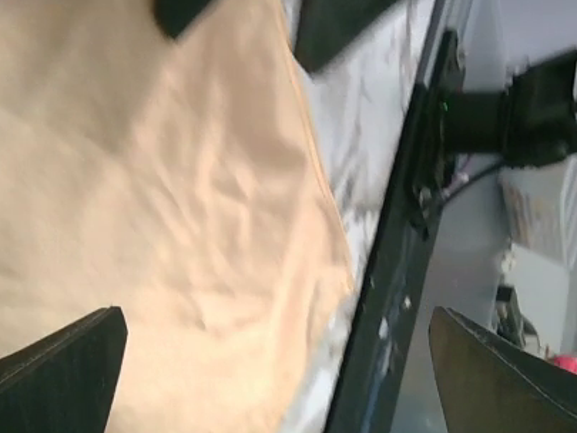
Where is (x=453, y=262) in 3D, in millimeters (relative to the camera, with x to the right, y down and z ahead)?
(198, 56, 664)

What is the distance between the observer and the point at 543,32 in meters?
0.795

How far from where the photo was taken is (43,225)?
0.187m

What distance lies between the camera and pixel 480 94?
52.5 centimetres

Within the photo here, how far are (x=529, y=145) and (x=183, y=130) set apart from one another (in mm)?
350

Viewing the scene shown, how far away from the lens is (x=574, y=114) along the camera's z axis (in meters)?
0.445

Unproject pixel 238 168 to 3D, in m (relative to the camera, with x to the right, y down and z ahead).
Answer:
(-0.025, -0.023, 0.279)

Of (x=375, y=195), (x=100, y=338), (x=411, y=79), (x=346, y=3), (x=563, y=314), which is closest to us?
(x=100, y=338)

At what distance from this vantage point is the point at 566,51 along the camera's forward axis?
470 millimetres

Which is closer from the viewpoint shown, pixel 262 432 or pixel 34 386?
pixel 34 386

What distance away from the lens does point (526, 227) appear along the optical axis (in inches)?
35.44

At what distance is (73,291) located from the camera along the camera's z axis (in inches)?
7.78

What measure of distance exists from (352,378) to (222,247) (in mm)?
210

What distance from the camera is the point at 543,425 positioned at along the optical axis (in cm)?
7.8

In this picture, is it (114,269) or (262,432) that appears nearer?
(114,269)

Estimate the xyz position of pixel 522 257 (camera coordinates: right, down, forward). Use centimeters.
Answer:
(41.8, 7.3, 98.8)

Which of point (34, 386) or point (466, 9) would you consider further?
point (466, 9)

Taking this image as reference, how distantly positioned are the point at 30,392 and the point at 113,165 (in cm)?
12.6

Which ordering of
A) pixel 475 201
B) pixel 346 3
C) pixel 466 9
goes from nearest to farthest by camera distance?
1. pixel 346 3
2. pixel 466 9
3. pixel 475 201

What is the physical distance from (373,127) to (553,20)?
501 mm

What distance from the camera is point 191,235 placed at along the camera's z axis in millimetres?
251

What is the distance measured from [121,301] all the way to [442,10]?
0.468 m

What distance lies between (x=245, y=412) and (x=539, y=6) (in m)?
0.707
